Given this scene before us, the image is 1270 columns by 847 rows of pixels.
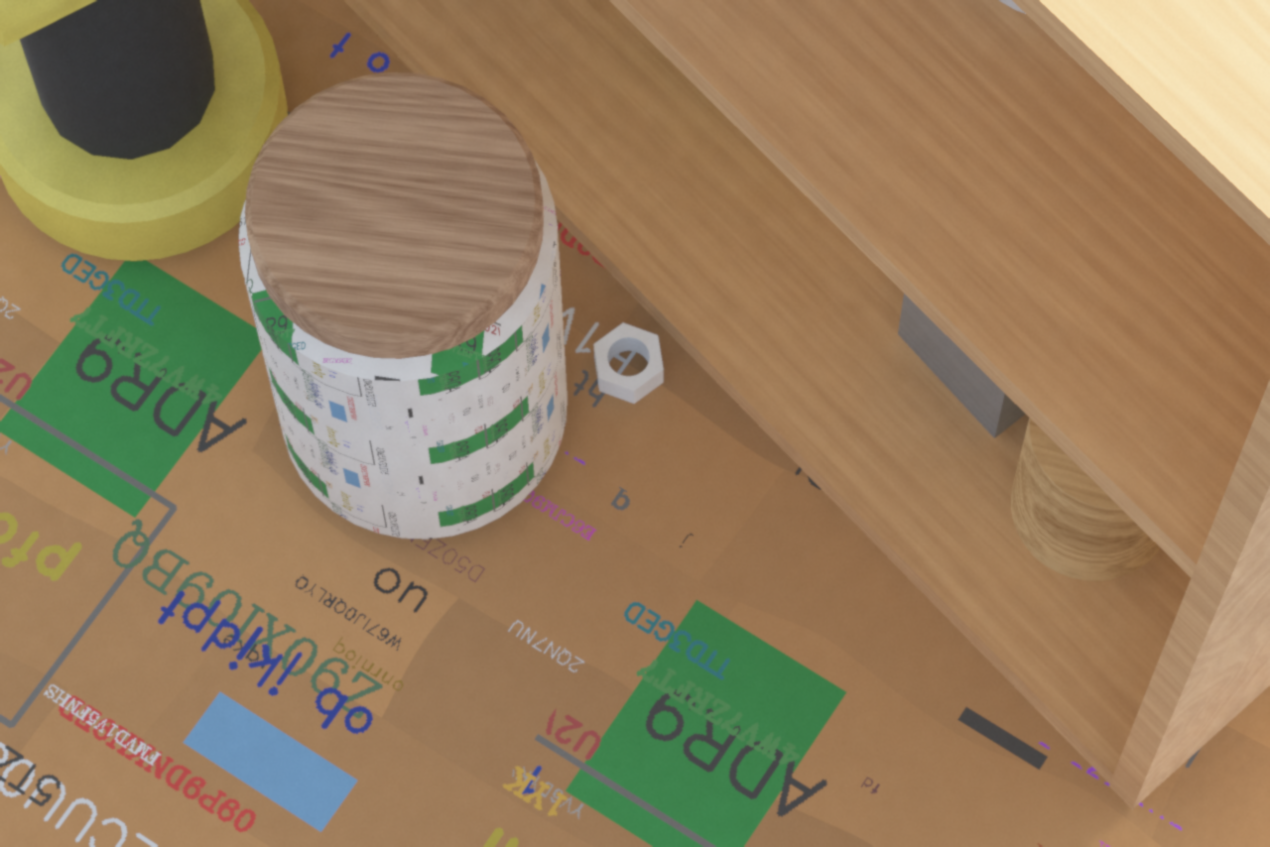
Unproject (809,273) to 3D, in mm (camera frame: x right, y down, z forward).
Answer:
(52, -45, 1127)

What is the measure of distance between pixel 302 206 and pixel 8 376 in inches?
7.02

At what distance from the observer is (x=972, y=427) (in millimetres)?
1109

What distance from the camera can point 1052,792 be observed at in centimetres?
107.7

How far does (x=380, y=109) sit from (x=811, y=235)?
18.4 cm

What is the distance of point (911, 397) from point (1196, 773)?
138 mm

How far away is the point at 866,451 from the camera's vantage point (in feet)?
3.629

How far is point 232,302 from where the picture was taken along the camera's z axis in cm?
113.5

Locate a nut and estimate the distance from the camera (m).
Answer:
(622,343), 1.123 m

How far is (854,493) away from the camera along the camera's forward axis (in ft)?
3.613

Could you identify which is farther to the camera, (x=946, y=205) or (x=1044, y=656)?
(x=1044, y=656)

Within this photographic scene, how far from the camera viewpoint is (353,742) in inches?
42.66

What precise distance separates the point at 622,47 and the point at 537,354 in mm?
164

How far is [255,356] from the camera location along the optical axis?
3.703 feet

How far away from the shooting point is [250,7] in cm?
113.6

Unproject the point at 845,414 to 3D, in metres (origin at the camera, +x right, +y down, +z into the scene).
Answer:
(0.062, -0.003, 1.110)

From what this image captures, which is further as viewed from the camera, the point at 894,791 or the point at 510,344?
the point at 894,791
